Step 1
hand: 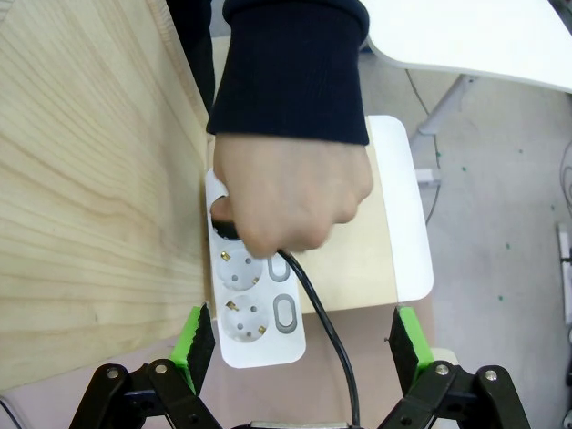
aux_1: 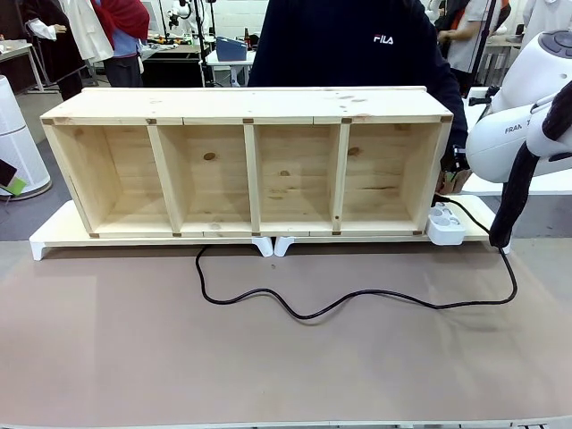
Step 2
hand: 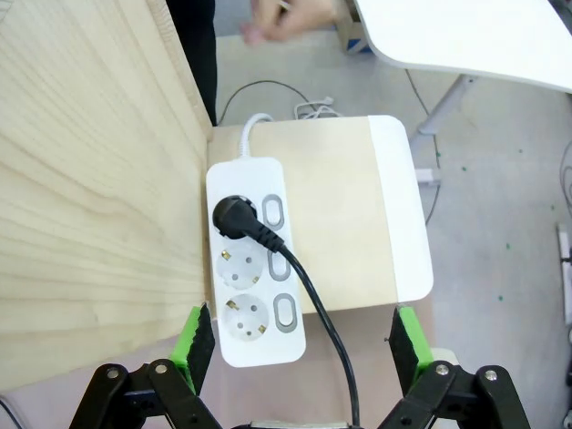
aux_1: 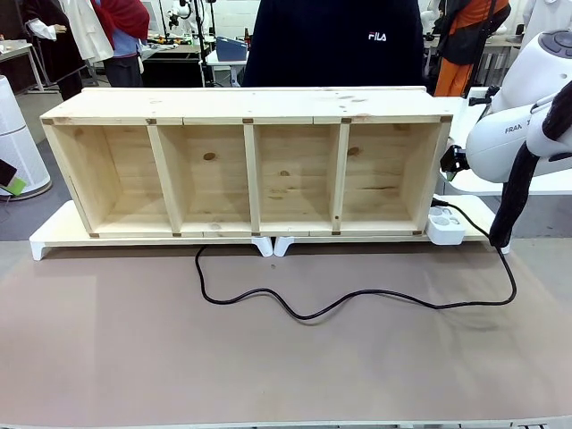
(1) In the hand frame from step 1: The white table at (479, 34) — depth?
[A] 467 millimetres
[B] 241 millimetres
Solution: [A] 467 millimetres
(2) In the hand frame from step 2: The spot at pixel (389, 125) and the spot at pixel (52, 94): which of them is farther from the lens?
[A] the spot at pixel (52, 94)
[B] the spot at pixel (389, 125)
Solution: [B] the spot at pixel (389, 125)
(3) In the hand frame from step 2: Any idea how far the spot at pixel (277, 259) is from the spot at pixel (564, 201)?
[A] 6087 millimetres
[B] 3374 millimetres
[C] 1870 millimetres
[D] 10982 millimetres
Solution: [C] 1870 millimetres
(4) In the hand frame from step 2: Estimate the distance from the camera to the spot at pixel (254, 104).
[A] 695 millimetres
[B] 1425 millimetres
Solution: [B] 1425 millimetres
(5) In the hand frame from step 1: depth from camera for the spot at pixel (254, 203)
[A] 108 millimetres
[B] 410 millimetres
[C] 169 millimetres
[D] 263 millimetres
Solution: [C] 169 millimetres
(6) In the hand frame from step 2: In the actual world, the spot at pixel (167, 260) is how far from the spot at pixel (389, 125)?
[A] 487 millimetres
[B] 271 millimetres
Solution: [B] 271 millimetres
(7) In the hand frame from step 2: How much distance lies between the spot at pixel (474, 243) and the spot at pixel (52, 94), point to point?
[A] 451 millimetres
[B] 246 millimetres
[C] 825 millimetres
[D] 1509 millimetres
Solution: [D] 1509 millimetres
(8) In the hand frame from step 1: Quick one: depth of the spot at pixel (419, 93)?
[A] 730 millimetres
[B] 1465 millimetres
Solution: [B] 1465 millimetres
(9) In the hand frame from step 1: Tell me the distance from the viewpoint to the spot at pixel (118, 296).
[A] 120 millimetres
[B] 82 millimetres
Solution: [A] 120 millimetres
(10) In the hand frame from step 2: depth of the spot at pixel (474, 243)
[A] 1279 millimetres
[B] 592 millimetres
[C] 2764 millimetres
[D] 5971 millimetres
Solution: [A] 1279 millimetres
